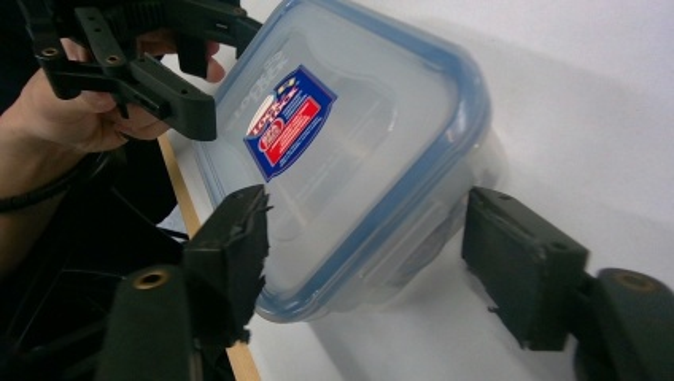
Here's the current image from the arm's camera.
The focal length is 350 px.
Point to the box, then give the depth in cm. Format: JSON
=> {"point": [350, 159], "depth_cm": 8.6}
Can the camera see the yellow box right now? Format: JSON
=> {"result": false}
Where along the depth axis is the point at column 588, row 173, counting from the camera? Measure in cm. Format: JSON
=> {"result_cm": 10.7}
